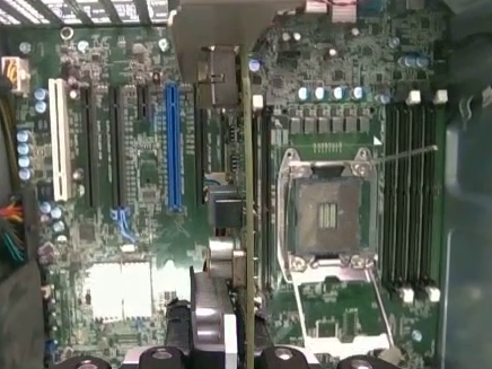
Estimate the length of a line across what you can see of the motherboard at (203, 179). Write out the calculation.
Real size ≈ 31.5 cm
Edges: (21, 177), (440, 183)
Size in the image = √((440 - 21)² + (183 - 177)²) = 419 px
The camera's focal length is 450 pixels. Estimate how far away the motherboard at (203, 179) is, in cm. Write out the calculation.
Distance from the camera = focal length × real size / size in the image = 450 × 31.5 / 419 = 33.8 cm
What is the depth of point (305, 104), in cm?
32.9
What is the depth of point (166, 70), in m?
0.33
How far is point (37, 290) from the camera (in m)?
0.31
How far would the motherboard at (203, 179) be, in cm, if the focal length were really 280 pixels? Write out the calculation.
Distance from the camera = focal length × real size / size in the image = 280 × 31.5 / 419 = 21.1 cm
